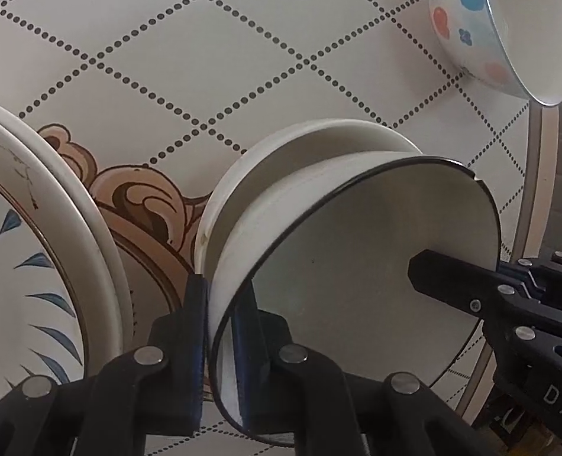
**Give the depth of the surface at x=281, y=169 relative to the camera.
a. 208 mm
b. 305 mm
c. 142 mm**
c. 142 mm

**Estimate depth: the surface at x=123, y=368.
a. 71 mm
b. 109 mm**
a. 71 mm

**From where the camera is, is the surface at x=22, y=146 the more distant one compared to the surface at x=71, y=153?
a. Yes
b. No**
b. No

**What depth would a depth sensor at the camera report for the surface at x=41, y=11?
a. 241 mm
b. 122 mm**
b. 122 mm

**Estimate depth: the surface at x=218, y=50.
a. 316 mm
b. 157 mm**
b. 157 mm

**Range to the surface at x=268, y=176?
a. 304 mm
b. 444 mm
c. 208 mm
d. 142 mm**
d. 142 mm

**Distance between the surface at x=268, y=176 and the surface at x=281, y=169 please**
6 mm

